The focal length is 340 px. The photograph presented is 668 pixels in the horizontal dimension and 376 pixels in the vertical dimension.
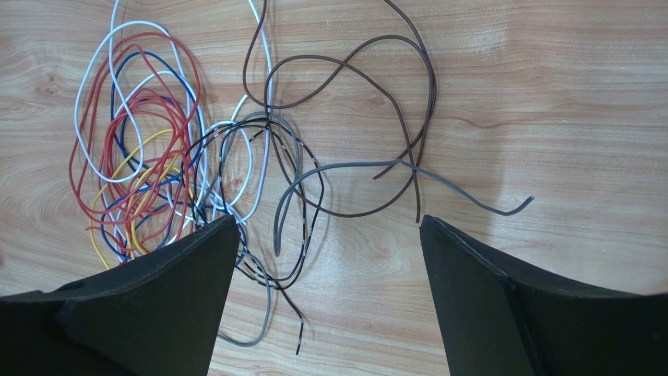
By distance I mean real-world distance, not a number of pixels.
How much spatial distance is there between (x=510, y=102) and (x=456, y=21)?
53 millimetres

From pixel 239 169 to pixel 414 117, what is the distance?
0.389 ft

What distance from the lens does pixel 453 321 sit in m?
0.110

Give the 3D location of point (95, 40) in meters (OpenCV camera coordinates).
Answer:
(-0.185, -0.115, 0.263)

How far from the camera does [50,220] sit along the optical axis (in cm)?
28.7

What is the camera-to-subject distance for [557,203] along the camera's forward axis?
171 millimetres

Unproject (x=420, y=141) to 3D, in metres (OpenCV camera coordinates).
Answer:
(0.052, -0.026, 0.191)

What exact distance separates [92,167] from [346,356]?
0.239 meters

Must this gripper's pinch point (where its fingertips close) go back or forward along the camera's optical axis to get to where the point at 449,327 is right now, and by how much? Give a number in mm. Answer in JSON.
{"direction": "back", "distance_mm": 35}

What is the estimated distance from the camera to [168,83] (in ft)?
0.795

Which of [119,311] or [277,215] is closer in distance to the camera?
[119,311]

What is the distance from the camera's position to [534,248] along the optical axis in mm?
175

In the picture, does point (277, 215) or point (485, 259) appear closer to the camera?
point (485, 259)

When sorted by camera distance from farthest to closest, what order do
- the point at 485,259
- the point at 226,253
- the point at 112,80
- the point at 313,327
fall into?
the point at 112,80
the point at 313,327
the point at 226,253
the point at 485,259

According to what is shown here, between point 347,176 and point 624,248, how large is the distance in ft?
0.475

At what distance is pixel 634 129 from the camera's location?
0.525 ft

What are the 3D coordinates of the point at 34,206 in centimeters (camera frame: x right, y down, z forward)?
(-26.0, 1.7, 29.3)

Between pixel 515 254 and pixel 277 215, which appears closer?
pixel 515 254

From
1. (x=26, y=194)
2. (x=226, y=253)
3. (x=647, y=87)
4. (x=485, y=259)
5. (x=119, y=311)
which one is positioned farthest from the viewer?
(x=26, y=194)

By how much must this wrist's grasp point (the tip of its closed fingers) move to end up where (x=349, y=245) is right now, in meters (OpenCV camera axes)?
(0.013, 0.019, 0.056)

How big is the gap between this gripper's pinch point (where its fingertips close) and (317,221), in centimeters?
6.3

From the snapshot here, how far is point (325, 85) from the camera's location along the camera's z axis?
20.6cm

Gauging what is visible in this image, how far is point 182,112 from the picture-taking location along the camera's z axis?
24.0 centimetres

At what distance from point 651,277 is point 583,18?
0.130 metres

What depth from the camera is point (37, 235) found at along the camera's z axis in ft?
0.960

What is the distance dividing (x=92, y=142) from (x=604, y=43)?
344 mm

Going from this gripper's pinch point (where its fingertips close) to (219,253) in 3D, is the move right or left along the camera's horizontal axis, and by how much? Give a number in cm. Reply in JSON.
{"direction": "left", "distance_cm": 4.1}
